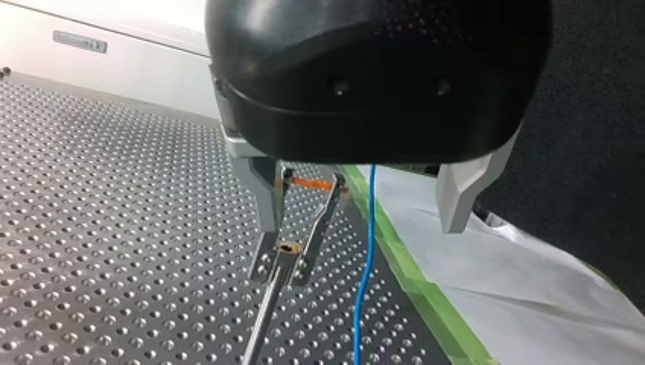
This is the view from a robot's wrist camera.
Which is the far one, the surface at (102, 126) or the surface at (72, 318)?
The surface at (102, 126)
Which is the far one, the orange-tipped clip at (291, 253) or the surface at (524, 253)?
The surface at (524, 253)
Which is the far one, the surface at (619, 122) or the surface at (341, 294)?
The surface at (619, 122)
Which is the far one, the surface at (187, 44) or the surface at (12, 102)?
The surface at (187, 44)
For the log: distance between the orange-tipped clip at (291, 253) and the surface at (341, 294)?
22.0 cm
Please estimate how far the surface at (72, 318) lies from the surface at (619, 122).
77.5 cm
